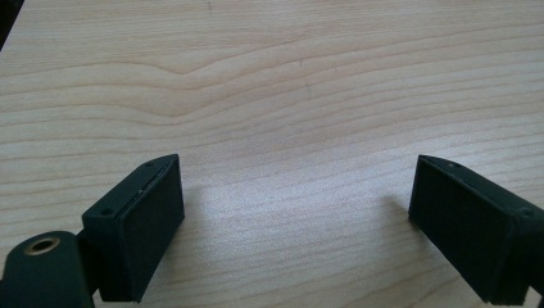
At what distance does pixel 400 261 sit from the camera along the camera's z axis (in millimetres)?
97

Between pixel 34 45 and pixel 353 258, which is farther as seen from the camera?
pixel 34 45

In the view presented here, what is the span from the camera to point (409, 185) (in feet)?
0.364

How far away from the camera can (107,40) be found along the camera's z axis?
14.5cm

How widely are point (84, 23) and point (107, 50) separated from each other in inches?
1.05

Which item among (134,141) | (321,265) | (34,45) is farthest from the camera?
(34,45)

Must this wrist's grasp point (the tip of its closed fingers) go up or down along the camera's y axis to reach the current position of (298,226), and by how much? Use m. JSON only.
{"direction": "down", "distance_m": 0.020}

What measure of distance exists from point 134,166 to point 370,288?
0.329ft

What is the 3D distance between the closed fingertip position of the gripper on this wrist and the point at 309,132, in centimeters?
1.9

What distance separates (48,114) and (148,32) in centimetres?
6.3

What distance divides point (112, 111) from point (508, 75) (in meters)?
0.188

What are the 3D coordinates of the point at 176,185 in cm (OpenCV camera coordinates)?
(-2.8, 1.0, 8.4)

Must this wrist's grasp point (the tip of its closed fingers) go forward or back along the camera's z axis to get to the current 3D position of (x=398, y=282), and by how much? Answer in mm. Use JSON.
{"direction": "back", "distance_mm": 18}

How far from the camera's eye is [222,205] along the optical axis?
0.348 ft

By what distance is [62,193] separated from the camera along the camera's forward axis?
108mm

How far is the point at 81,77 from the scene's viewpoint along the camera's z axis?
13.4 cm

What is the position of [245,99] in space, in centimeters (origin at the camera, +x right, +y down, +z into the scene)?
(-1.2, -2.5, 12.9)

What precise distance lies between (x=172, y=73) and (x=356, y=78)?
89 millimetres

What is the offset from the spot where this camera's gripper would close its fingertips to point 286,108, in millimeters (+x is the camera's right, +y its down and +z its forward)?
(-3, -27, 14)

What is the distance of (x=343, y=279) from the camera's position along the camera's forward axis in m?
0.095

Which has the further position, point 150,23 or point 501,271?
point 150,23

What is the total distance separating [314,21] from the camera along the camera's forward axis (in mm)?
150

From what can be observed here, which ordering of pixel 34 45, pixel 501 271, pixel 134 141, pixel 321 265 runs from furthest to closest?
pixel 34 45 > pixel 134 141 > pixel 321 265 > pixel 501 271

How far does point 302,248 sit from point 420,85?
9.6cm

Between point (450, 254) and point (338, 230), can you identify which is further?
point (338, 230)

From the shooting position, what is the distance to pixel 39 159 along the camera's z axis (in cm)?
11.4

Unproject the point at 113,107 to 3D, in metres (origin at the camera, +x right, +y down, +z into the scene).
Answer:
(-0.072, -0.021, 0.126)
